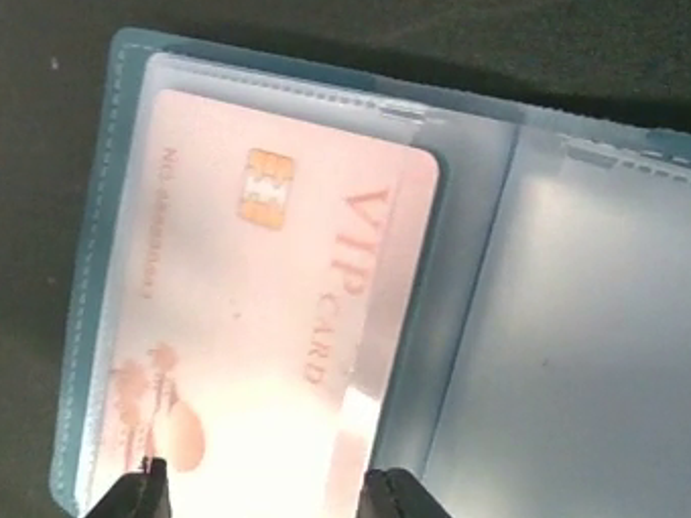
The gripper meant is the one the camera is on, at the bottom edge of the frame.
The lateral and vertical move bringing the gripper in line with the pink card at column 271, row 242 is 0.1cm to the right and 1.8cm up.
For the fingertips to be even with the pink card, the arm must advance 3.7cm.
